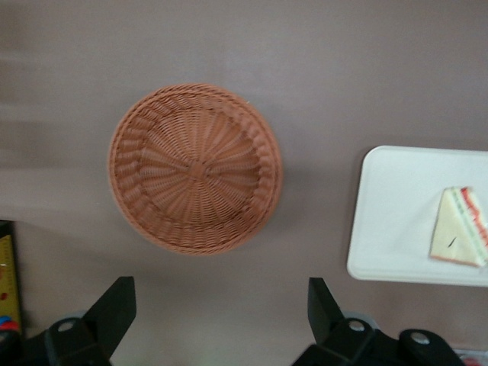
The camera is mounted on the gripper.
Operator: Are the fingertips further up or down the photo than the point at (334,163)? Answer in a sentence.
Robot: The fingertips are further down in the photo.
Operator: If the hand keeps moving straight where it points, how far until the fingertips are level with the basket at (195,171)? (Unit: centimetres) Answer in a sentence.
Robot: The basket at (195,171) lies ahead of the gripper tips, along the gripper axis, by 38.1 centimetres.
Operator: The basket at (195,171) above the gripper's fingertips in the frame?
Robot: Yes.
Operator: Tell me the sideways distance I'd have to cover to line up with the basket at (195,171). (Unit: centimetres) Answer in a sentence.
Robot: The side-to-side move that centers the gripper on the basket at (195,171) is 7.7 centimetres to the left.
